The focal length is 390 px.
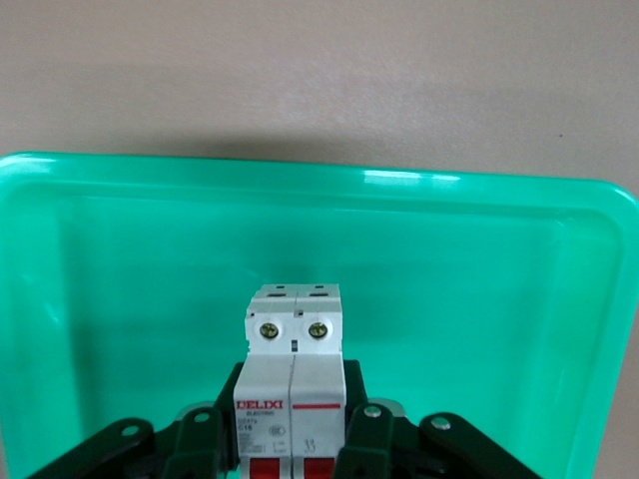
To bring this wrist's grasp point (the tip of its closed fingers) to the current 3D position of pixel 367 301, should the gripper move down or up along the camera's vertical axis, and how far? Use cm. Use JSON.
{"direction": "up", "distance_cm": 2.5}

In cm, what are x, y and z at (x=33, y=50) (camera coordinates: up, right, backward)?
(9.3, -14.1, -18.8)

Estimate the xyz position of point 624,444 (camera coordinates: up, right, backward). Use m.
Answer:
(-0.133, 0.198, -0.251)

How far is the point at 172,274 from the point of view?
217mm

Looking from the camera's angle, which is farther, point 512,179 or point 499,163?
point 499,163

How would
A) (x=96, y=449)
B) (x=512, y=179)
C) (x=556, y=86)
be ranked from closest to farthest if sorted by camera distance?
(x=96, y=449) → (x=512, y=179) → (x=556, y=86)

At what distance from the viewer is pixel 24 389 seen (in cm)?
20.5

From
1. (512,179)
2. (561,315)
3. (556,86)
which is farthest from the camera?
(561,315)

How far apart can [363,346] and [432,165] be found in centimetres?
11.1

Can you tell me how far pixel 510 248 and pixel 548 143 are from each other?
0.060 m

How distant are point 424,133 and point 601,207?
0.297ft

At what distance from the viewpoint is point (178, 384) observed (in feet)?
0.765

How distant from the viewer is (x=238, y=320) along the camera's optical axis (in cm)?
22.4

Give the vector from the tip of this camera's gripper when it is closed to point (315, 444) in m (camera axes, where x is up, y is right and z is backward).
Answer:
(-0.006, 0.009, 0.040)

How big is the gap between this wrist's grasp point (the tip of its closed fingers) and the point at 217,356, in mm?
84

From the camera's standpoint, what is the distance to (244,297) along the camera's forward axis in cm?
22.1

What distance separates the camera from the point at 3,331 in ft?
0.634

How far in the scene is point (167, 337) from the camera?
0.741 feet

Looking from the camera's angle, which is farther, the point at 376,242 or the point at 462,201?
the point at 376,242

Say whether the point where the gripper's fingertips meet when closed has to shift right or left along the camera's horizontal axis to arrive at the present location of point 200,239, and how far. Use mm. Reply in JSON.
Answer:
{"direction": "left", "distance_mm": 56}

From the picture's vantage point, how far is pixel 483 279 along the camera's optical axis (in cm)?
22.1

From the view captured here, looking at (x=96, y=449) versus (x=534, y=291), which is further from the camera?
(x=534, y=291)

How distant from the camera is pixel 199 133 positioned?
19.9cm

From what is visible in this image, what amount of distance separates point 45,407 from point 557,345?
0.973 feet

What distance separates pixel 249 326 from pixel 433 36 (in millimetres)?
164

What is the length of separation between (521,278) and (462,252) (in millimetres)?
39

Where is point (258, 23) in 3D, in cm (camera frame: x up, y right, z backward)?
(10.6, -3.1, -18.7)
